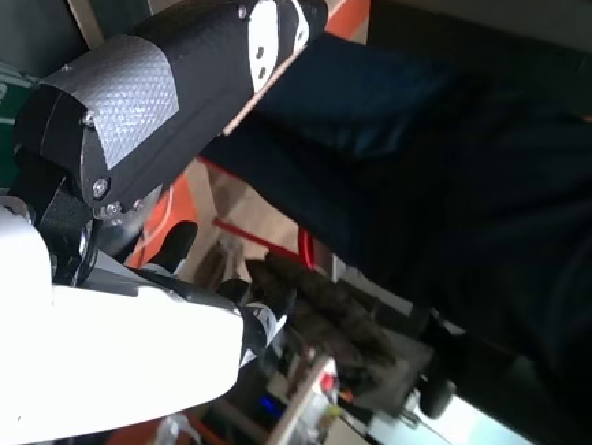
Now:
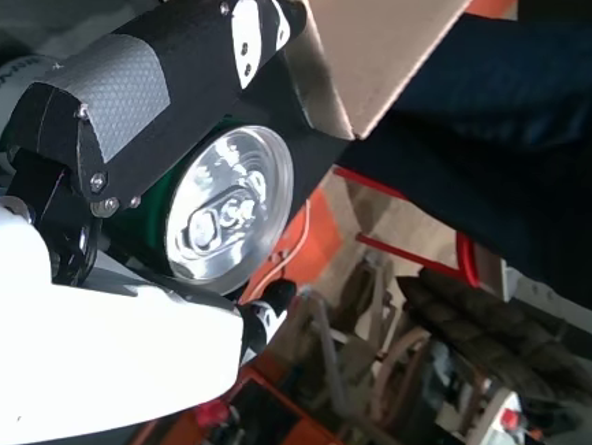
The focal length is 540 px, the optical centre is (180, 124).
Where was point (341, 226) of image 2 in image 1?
[200, 210]
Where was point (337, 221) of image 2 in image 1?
[196, 205]
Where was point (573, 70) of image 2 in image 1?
[399, 89]
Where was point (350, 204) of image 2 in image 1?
[210, 190]
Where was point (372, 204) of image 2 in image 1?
[229, 192]
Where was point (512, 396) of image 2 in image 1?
[330, 362]
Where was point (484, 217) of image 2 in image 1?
[320, 207]
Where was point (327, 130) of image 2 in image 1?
hidden
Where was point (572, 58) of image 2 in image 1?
[399, 78]
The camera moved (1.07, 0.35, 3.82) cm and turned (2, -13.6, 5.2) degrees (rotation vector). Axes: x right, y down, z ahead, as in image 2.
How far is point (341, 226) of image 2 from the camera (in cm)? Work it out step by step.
In image 1: (200, 210)
Lens distortion: small
Corrected for the turn = (200, 210) rotated by (-2, 13.6, -5.2) degrees = (342, 225)
Disparity in x = 342 - 341 = 1 px, too small to triangulate
Depth by eye ≈ 234.3 cm
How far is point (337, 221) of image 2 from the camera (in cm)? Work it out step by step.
In image 1: (196, 205)
Lens distortion: small
Corrected for the turn = (196, 205) rotated by (-2, 13.6, -5.2) degrees = (337, 220)
Disparity in y = 220 - 221 = -1 px, too small to triangulate
Depth by eye ≈ 229.6 cm
